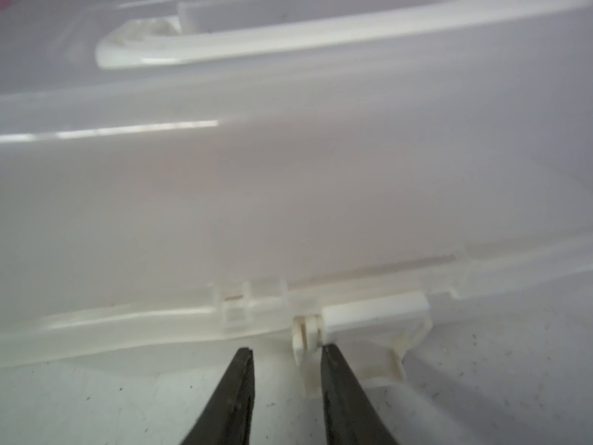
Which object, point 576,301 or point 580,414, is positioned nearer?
point 580,414

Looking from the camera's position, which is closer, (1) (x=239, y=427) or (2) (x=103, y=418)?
(1) (x=239, y=427)

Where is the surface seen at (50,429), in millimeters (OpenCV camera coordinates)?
(-118, 92, 114)

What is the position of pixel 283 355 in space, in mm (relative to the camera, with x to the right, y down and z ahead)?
(-7, 67, 136)

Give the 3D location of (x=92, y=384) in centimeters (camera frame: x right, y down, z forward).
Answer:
(-10.7, 7.9, 12.6)

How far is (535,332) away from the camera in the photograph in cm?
14.1

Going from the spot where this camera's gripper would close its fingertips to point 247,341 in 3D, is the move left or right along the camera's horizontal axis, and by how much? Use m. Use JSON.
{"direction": "left", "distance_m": 0.024}

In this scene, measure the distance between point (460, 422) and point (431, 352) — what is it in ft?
0.09

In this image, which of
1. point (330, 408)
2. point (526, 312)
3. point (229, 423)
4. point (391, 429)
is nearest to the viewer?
point (229, 423)

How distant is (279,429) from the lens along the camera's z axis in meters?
0.12

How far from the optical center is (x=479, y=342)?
13.8 cm

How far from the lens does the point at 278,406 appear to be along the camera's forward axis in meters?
0.12

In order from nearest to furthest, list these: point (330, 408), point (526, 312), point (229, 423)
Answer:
1. point (229, 423)
2. point (330, 408)
3. point (526, 312)

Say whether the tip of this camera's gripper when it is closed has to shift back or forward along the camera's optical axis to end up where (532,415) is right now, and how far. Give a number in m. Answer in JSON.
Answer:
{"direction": "forward", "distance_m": 0.023}

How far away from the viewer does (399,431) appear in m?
0.12

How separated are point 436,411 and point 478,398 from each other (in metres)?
0.02

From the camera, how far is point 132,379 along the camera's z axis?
0.13m

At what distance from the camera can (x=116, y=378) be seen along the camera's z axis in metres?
0.13

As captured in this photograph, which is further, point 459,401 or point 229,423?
point 459,401

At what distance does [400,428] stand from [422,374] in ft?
0.08

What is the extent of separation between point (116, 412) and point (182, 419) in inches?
1.32

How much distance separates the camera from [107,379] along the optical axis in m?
0.13

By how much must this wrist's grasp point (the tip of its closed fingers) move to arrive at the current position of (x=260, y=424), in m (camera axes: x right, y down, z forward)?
(-0.013, 0.038, 0.021)

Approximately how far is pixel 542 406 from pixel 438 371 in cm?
4.3

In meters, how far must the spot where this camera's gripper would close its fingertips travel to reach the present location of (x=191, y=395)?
0.06

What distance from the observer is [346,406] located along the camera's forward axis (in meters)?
0.07

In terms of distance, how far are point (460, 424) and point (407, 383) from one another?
0.95 inches
